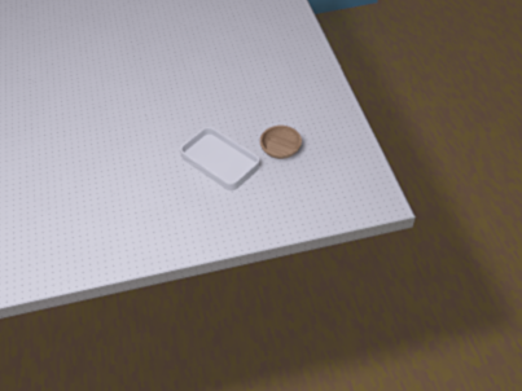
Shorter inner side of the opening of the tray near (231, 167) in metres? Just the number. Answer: 0.070
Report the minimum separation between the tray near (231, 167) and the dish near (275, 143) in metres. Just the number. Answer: 0.017
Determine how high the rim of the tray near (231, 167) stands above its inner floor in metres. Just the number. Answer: 0.016
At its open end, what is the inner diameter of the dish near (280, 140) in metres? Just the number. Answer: 0.062
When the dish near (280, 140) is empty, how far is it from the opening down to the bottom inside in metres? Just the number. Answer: 0.017
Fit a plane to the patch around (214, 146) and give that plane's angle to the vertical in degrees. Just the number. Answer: 89
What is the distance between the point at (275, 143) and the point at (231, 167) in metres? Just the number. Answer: 0.091
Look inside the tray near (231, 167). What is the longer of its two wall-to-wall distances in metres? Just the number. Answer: 0.119
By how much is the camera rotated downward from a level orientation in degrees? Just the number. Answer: 52
